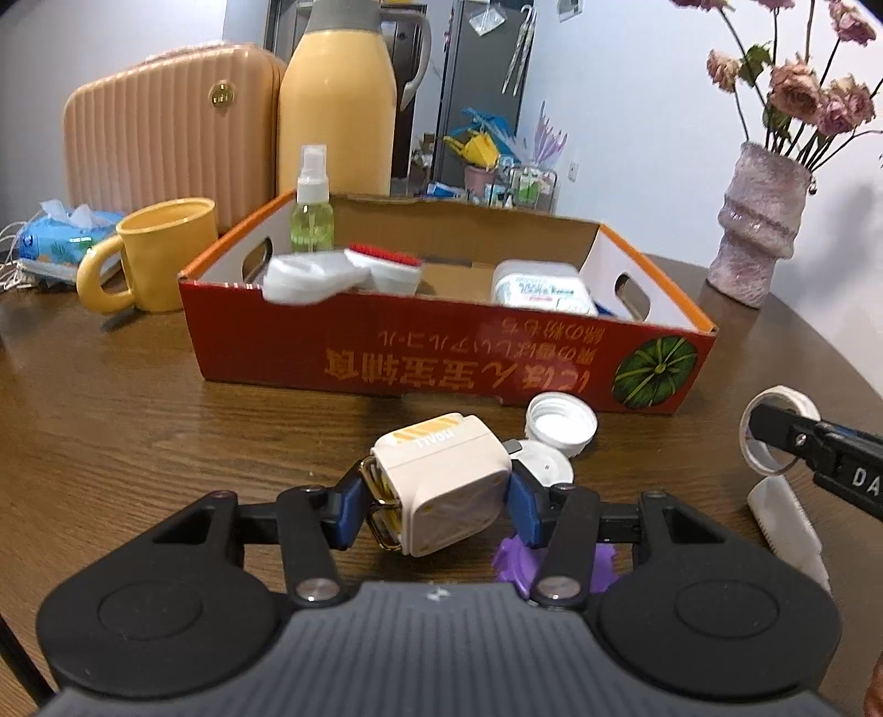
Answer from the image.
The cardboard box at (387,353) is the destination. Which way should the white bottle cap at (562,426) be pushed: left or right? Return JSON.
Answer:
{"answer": "left"}
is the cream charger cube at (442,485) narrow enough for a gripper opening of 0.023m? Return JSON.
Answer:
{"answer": false}
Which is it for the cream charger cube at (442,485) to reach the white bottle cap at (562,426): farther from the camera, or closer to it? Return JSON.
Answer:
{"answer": "farther"}
